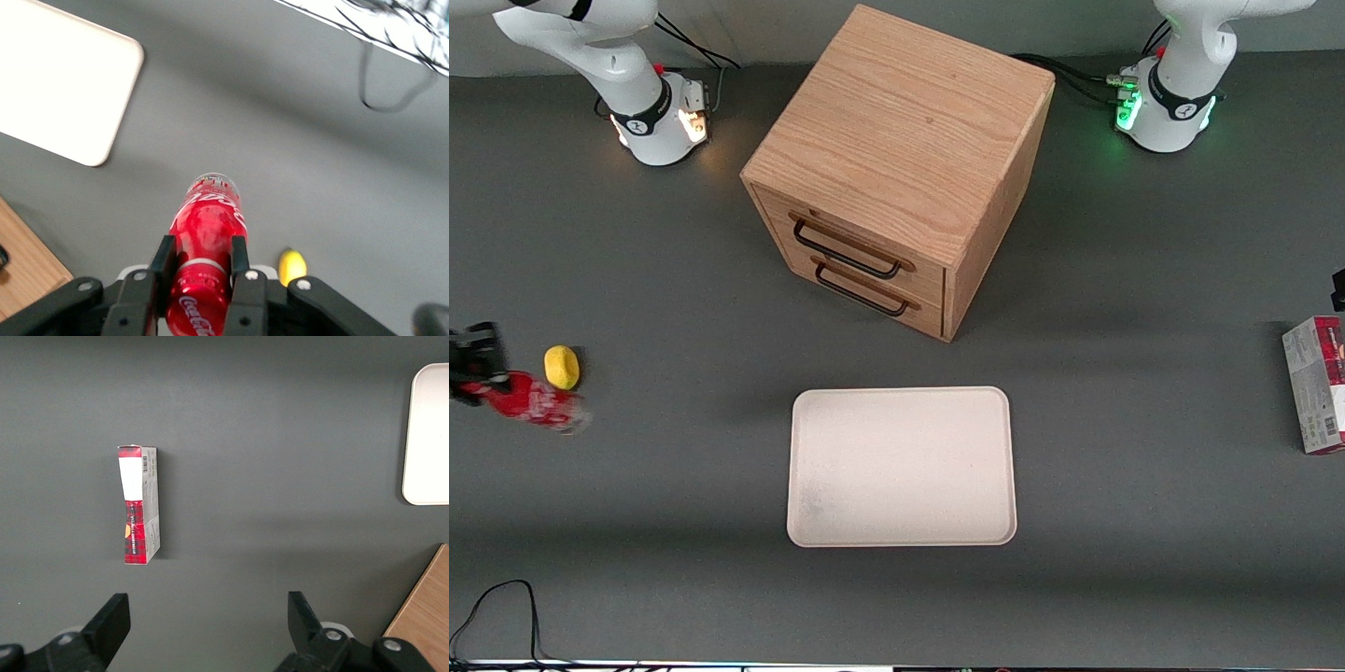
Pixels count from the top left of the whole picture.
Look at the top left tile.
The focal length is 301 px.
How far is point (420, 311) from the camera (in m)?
0.63
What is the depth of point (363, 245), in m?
0.62
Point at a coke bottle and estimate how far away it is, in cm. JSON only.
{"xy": [206, 251], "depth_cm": 14.2}
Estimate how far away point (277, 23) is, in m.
0.58
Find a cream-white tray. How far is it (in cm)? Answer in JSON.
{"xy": [39, 69], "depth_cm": 59.2}
